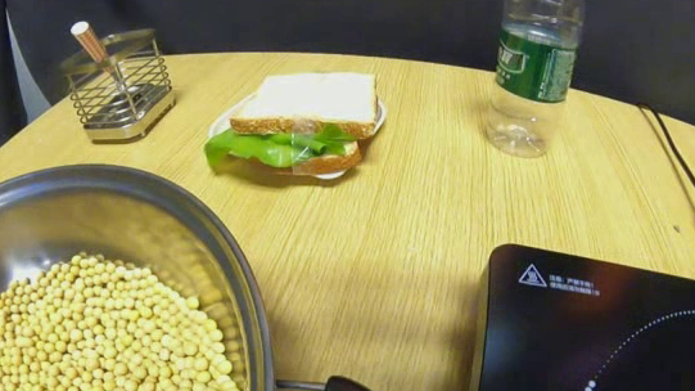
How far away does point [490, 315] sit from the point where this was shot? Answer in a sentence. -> It's about 15.6 cm away.
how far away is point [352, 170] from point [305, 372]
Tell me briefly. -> About 17.5 cm, straight-line.
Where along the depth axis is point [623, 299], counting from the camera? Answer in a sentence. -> I'd estimate 16.0 cm.
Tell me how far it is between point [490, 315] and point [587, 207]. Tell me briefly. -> Best guess: 17.4 cm.
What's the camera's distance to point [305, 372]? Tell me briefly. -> Looks like 18.2 cm.
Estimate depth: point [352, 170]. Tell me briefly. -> 31.3 cm, roughly.
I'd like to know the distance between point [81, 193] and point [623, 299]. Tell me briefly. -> Straight line: 27.1 cm.
